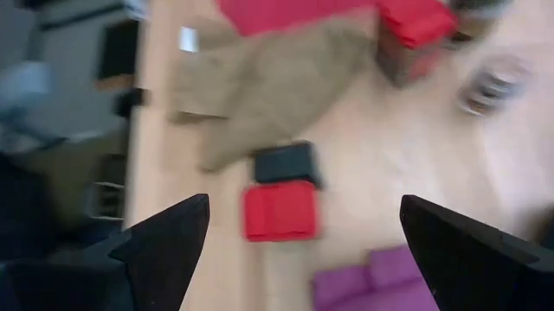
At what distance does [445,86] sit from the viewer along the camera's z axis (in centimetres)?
30.7

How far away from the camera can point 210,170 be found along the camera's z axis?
350 mm

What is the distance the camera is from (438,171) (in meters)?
0.285

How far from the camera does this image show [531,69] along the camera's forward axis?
0.950 feet

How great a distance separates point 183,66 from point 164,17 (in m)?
0.132

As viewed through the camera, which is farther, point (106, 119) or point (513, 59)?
point (106, 119)

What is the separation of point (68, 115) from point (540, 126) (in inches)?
81.20

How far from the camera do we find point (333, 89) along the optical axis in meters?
0.322

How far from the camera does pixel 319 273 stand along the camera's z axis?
0.878 feet

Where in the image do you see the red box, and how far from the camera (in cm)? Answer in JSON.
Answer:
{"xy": [279, 210], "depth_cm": 23.3}

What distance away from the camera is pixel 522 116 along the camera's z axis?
0.917 feet

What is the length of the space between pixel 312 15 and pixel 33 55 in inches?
94.37

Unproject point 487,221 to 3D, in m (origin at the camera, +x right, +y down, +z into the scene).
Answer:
(0.197, 0.061, 0.262)

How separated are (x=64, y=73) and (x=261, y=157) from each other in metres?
2.118

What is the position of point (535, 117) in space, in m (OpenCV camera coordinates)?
(0.255, -0.039, 0.276)

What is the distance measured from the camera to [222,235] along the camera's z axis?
32.5 cm

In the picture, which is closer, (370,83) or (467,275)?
(467,275)

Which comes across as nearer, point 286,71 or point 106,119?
point 286,71
